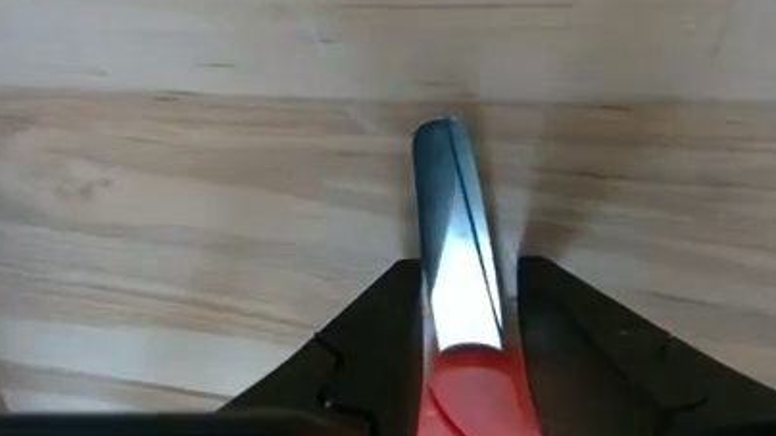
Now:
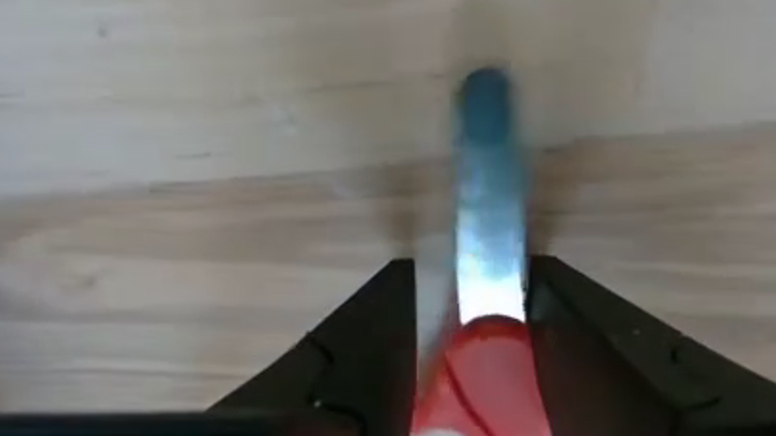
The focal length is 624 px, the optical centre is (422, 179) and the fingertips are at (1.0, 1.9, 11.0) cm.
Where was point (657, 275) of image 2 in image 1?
[694, 258]
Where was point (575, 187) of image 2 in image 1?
[635, 150]
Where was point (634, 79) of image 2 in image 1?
[718, 34]
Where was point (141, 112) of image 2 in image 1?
[153, 8]
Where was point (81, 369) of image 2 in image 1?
[75, 282]
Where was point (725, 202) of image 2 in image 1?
out of view
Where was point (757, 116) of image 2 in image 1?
out of view
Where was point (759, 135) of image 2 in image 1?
out of view
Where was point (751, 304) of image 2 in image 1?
out of view
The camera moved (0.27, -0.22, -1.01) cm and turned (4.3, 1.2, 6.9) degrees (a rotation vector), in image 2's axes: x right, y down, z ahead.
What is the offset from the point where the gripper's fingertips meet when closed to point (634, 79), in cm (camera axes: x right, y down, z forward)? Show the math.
In image 1: (718, 34)
Lens distortion: small
Without the rotation = (718, 34) rotated by (-4.3, -1.2, -6.9) degrees = (681, 51)
Parallax in x = 681 - 634 = 47 px
Pixels from centre = 681 - 422 = 259 px
Depth = (focal length × move right - pixels from centre × move ahead) / parallax = (624 × 0.27 - 259 × (-1.01)) / 47 = (168.48 - (-261.59)) / 47 = 430.07 / 47 = 9.2 cm
Right of the camera = (x - centre x) × depth / focal length = (634 - 422) × 9.2 / 624 = 3.1 cm
Down from the camera = (y - centre y) × depth / focal length = (79 - 179) × 9.2 / 624 = -1.5 cm
From the fingertips = (right, down, depth) - fingertips = (3.1, -1.5, 9.2) - (1.0, 1.9, 11.0) = (2.1, -3.4, -1.8) cm
If I closed now, would that point be between the fingertips? no
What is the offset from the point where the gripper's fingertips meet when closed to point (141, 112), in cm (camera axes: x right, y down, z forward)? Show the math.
In image 1: (153, 8)
Lens distortion: small
Without the rotation = (153, 8) rotated by (-4.3, -1.2, -6.9) degrees = (126, 90)
Parallax in y = 90 - 112 = -22 px
Pixels from centre = 90 - 179 = -89 px
Depth = (focal length × move down - pixels from centre × move ahead) / parallax = (624 × (-0.22) - (-89) × (-1.01)) / (-22) = (-137.28 - 89.89) / (-22) = -227.17 / (-22) = 10.3 cm
Right of the camera = (x - centre x) × depth / focal length = (141 - 422) × 10.3 / 624 = -4.6 cm
Down from the camera = (y - centre y) × depth / focal length = (112 - 179) × 10.3 / 624 = -1.1 cm
From the fingertips = (right, down, depth) - fingertips = (-4.6, -1.1, 10.3) - (1.0, 1.9, 11.0) = (-5.6, -3.0, -0.7) cm
If I closed now, would that point be between the fingertips? no
